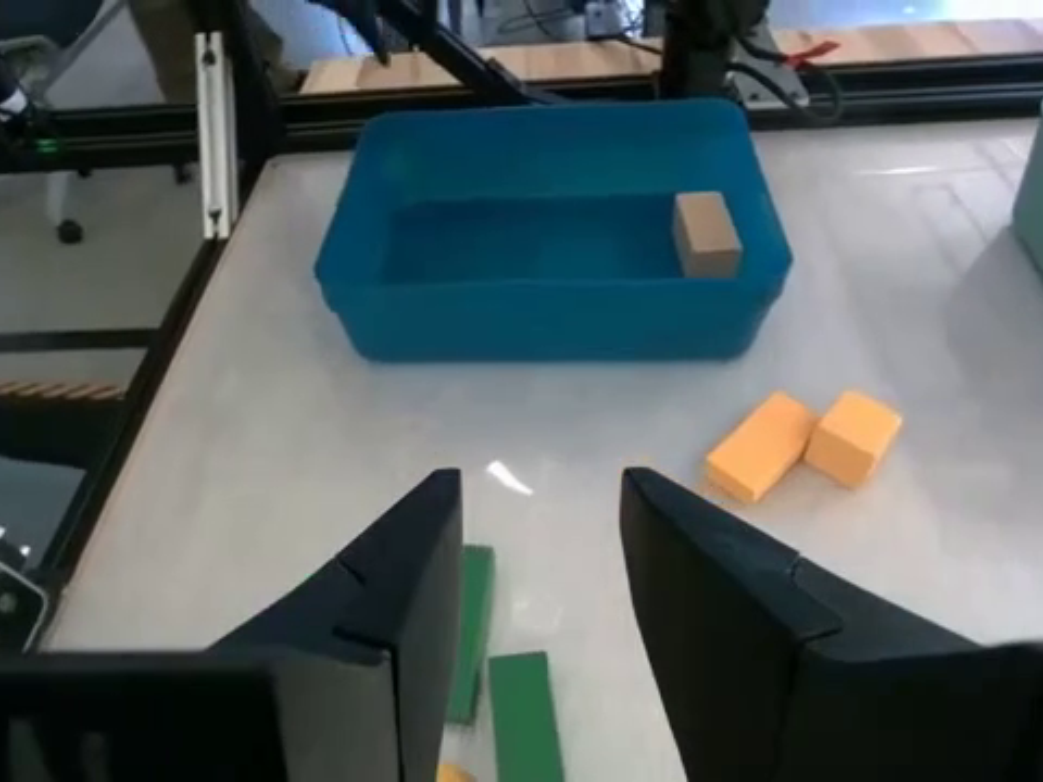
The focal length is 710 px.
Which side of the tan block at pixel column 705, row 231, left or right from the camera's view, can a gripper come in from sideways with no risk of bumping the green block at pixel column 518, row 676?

right

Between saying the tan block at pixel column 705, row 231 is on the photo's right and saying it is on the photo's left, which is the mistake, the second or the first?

the second

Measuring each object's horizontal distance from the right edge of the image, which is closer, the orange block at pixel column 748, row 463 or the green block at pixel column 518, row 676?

the orange block

